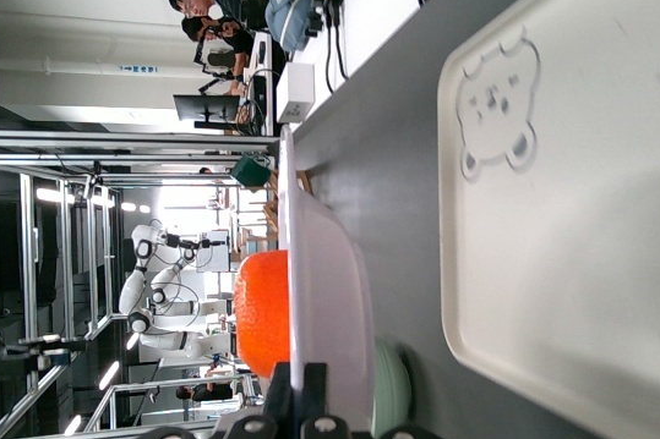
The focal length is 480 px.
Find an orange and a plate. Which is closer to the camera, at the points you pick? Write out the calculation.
Orange: pixel (263, 313), depth ≈ 21.4 cm
Plate: pixel (327, 290), depth ≈ 17.7 cm
Compare the depths: 17.7 < 21.4
Closer to the camera: plate
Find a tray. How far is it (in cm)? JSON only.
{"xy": [588, 242], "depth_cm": 27.5}
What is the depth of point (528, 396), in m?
0.33
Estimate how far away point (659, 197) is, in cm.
23.0
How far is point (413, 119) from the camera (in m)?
0.53
